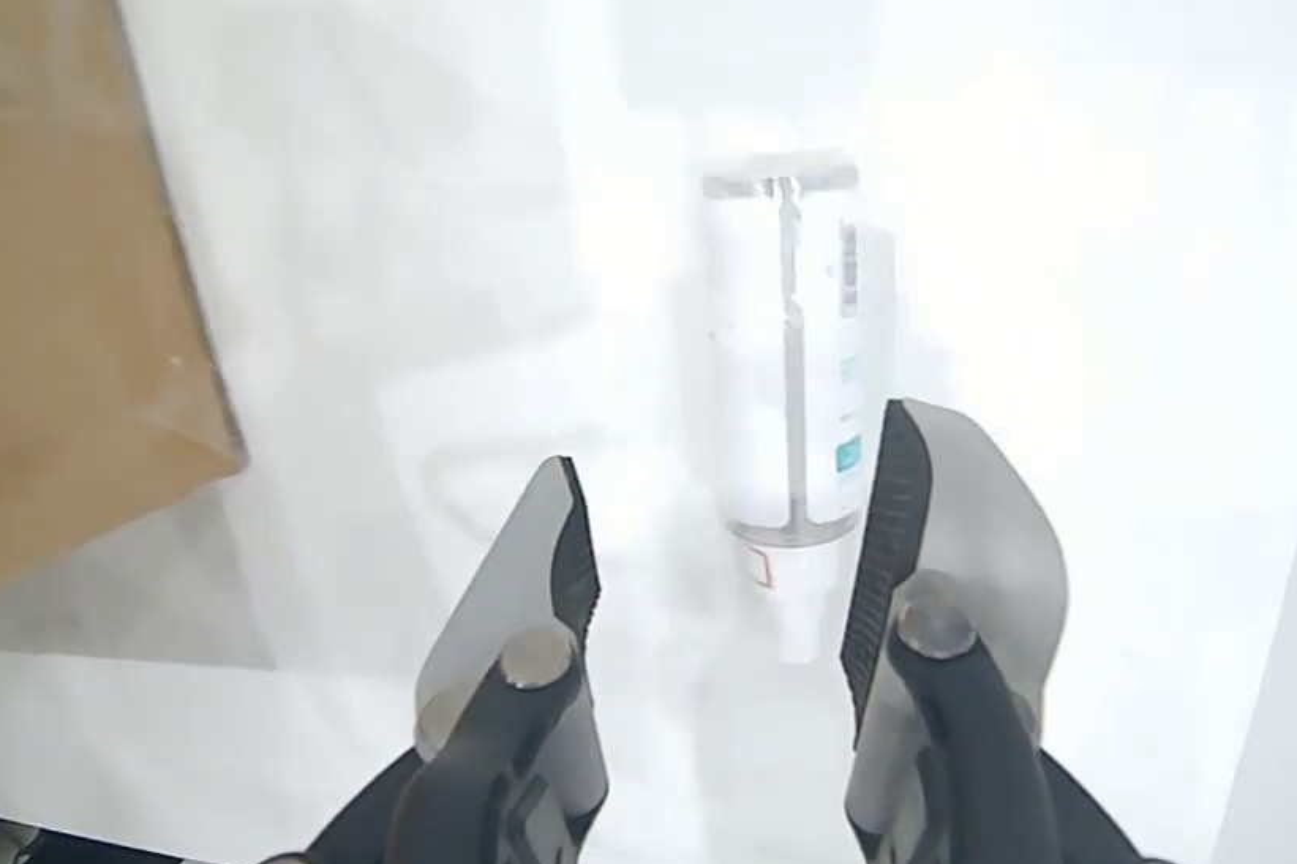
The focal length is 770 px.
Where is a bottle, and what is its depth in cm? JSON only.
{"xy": [782, 212], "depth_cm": 17.5}
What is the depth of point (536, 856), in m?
0.075
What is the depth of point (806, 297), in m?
0.181
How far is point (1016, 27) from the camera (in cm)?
18.8
